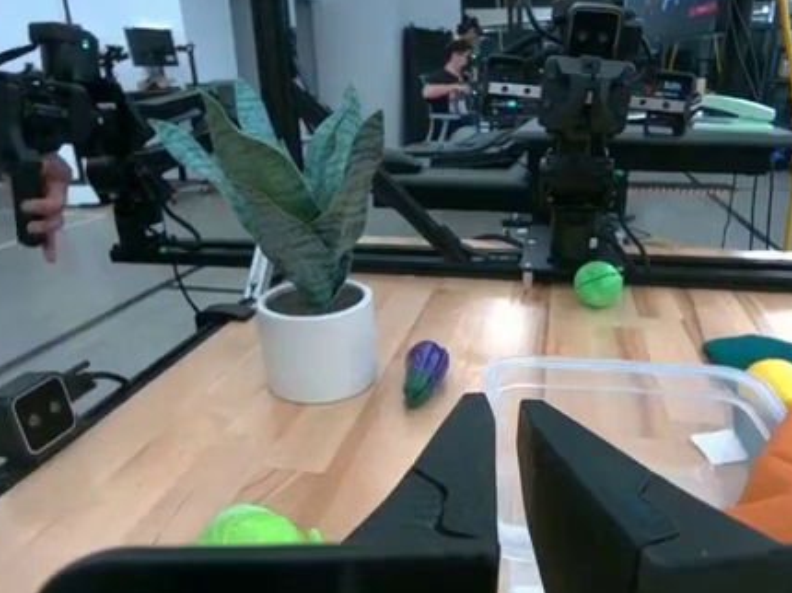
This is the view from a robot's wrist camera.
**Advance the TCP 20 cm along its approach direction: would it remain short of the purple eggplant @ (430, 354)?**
Yes.

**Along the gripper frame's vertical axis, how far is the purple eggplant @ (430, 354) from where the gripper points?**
13.8 cm down.

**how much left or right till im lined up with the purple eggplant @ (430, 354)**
1.8 cm to the left.

